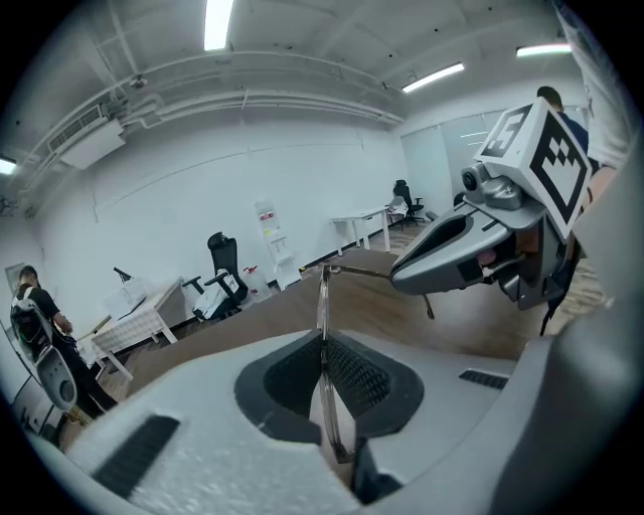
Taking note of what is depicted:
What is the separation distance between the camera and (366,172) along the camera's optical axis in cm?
309.8

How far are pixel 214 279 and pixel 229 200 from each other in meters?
1.278

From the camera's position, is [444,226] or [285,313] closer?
[444,226]

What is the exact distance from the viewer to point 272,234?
2.043m

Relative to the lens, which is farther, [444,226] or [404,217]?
[404,217]

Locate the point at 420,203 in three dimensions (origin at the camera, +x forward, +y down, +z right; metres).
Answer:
(3.623, -1.404, 2.669)

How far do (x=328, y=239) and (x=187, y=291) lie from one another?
7.992 ft

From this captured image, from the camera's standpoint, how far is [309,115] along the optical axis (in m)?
2.264

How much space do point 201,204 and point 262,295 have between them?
151.5 cm

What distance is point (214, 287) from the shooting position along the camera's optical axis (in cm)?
145.2

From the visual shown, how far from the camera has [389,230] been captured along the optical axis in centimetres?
352.6

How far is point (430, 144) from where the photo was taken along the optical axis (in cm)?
272.5

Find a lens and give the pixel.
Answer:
(325, 332)

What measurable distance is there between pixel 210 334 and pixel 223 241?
131.2 centimetres

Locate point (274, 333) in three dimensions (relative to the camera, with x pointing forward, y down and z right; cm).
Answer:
(40.7, 23.1, -14.1)

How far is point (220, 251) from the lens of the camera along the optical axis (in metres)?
1.556

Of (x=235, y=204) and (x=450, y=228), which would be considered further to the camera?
(x=235, y=204)

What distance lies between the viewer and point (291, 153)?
2235mm
